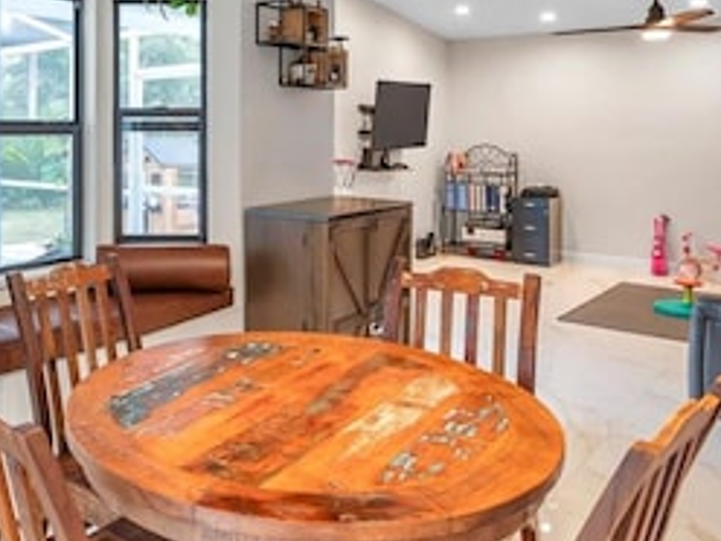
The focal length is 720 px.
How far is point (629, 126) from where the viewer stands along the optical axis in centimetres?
815

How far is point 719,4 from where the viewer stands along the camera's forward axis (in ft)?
23.2

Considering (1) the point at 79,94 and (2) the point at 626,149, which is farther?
(2) the point at 626,149

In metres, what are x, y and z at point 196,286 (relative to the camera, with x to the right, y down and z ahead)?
(-0.72, 0.07, 3.07)

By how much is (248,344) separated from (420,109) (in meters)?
4.28

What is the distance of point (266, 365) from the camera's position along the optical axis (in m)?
1.95

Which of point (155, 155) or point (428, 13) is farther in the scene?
point (428, 13)

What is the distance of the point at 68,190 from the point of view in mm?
3191

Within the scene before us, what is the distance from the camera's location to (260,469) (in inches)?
55.5

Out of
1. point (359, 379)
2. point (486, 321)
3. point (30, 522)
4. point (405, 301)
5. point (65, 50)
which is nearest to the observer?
point (30, 522)

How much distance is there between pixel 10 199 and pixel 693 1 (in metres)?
6.18

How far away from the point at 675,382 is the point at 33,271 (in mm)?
3674

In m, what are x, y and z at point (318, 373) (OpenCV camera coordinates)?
(-0.13, 0.24, 1.92)

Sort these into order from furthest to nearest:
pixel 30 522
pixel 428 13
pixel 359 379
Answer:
pixel 428 13, pixel 359 379, pixel 30 522

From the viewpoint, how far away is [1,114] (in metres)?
2.86

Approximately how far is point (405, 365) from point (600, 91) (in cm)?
688

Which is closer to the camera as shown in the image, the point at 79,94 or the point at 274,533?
the point at 274,533

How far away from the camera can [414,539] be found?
4.26 ft

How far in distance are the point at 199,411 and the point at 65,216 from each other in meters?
1.97

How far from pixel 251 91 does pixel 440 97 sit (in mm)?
5576

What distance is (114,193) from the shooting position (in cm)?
323

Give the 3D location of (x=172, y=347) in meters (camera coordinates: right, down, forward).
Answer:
(-0.54, 0.21, 2.05)

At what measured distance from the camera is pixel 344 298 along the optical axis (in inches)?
135
